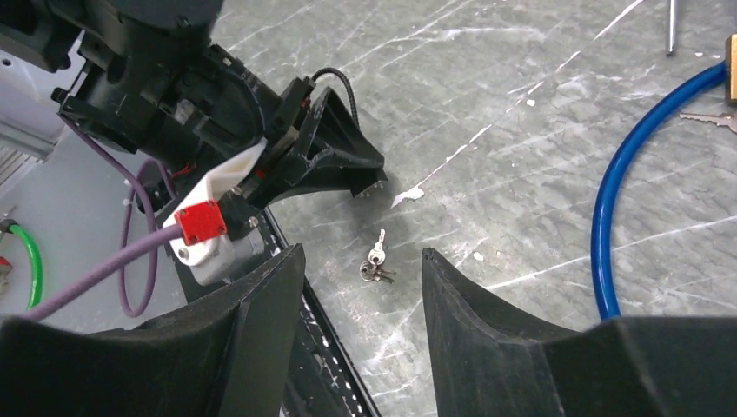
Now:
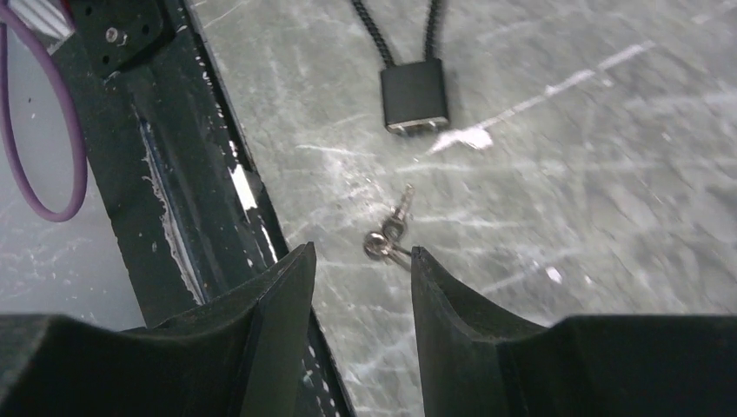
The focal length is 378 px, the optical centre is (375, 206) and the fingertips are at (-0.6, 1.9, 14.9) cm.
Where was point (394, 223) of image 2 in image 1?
[377, 254]
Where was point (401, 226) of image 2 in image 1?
[381, 255]
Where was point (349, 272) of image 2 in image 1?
[354, 294]
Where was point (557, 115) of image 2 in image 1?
[455, 170]
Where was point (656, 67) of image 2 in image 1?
[496, 134]
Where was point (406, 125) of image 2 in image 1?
[364, 191]
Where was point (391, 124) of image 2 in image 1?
[356, 195]
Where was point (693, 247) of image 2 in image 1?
[547, 216]
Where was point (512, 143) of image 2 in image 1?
[435, 190]
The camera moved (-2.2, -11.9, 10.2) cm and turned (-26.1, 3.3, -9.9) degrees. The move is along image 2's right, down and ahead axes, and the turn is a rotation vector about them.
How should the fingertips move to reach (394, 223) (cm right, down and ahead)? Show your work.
In image 1: (377, 254)
Lens distortion: small
Corrected for the turn = (377, 254) rotated by (26.1, -3.3, 9.9) degrees = (361, 75)
Disparity in y = 75 − 223 = -148 px
Pixels from centre = 75 − 206 = -131 px
Depth = (focal length × move down − pixels from centre × move ahead) ÷ disparity = (378 × (-11.9) − (-131) × 10.2) ÷ (-148) = (-4498.2 − (-1336.2)) ÷ (-148) = -3162 ÷ (-148) = 21.4 cm
Right of the camera = (x − centre x) × depth ÷ focal length = (394 − 375) × 21.4 ÷ 378 = 1.1 cm
Down from the camera = (y − centre y) × depth ÷ focal length = (223 − 206) × 21.4 ÷ 378 = 1.0 cm
From the fingertips = (right, down, depth) − fingertips = (1.1, 1.0, 21.4) − (-0.6, 1.9, 14.9) = (1.7, -0.9, 6.5) cm
Between the fingers? no
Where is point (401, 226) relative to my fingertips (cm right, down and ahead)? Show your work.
In image 1: (381, 255)
Lens distortion: small
Corrected for the turn = (381, 255) rotated by (26.1, -3.3, 9.9) degrees = (365, 77)
Disparity in y = 77 − 226 = -149 px
Pixels from centre = 77 − 206 = -129 px
Depth = (focal length × move down − pixels from centre × move ahead) ÷ disparity = (378 × (-11.9) − (-129) × 10.2) ÷ (-149) = (-4498.2 − (-1315.8)) ÷ (-149) = -3182.4 ÷ (-149) = 21.4 cm
Right of the camera = (x − centre x) × depth ÷ focal length = (401 − 375) × 21.4 ÷ 378 = 1.5 cm
Down from the camera = (y − centre y) × depth ÷ focal length = (226 − 206) × 21.4 ÷ 378 = 1.1 cm
From the fingertips = (right, down, depth) − fingertips = (1.5, 1.1, 21.4) − (-0.6, 1.9, 14.9) = (2.1, -0.8, 6.5) cm
Between the fingers? no
